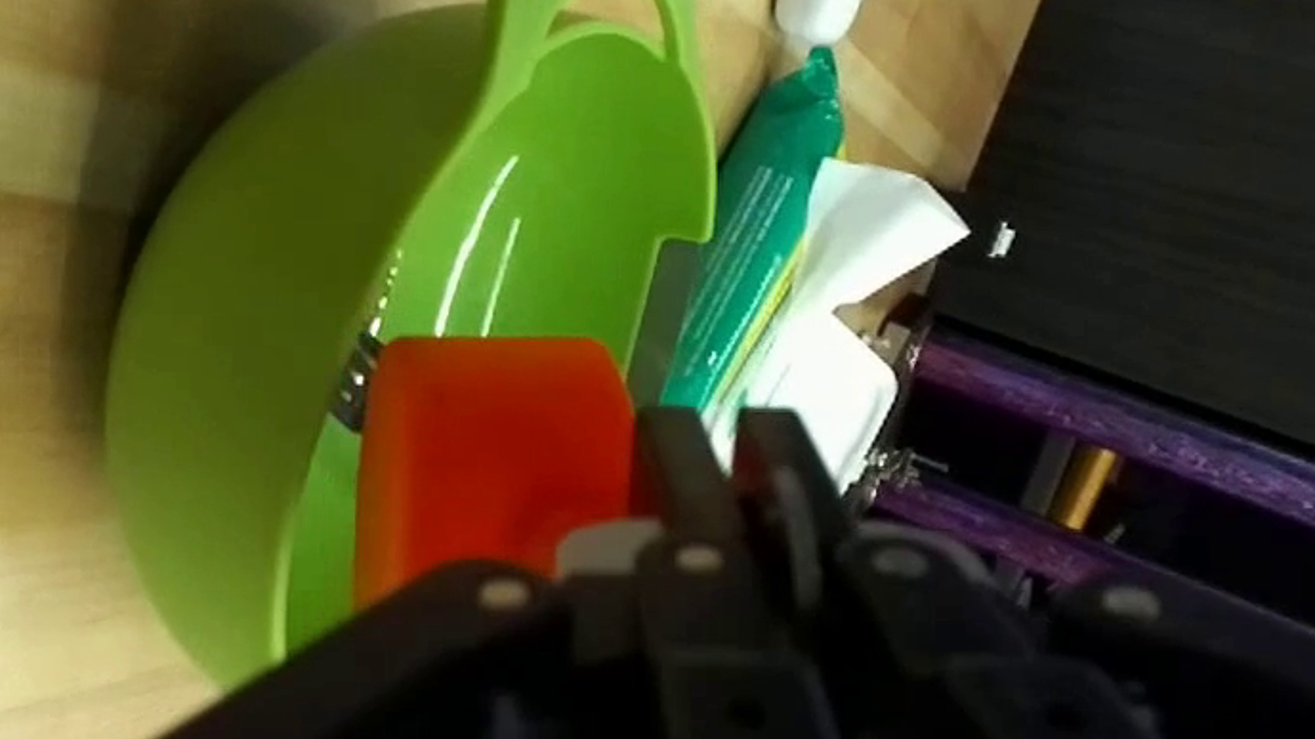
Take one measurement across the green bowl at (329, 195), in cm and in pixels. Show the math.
Real span ≈ 17.3 cm
Opposite edges: (123, 521), (689, 1)
Span in pixels = √((689 − 123)² + (521 − 1)²) = 769 px
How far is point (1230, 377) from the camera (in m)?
1.254
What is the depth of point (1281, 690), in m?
0.109
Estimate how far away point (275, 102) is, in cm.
29.5
